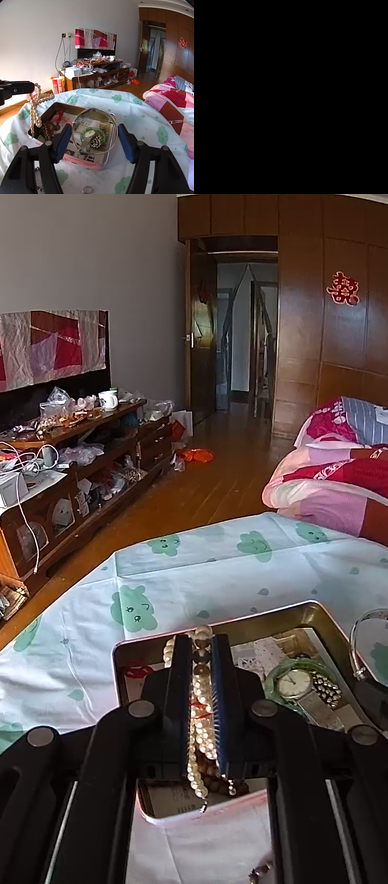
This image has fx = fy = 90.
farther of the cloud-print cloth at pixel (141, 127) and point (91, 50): Point (91, 50)
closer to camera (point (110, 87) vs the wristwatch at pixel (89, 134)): The wristwatch at pixel (89, 134)
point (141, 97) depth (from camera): 5 feet
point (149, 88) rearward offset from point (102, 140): 6 feet
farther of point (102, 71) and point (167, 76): Point (167, 76)
